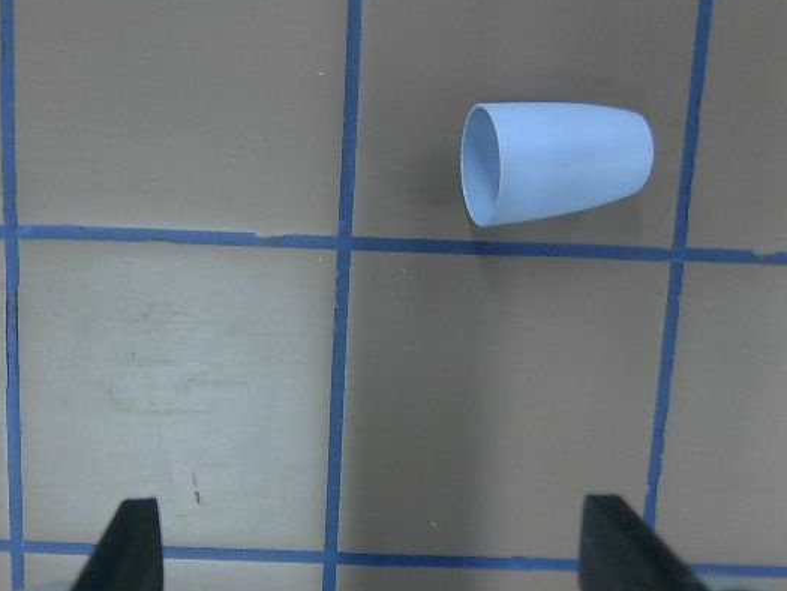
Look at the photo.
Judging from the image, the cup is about 11.8 centimetres long.
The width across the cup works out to 6.8 centimetres.
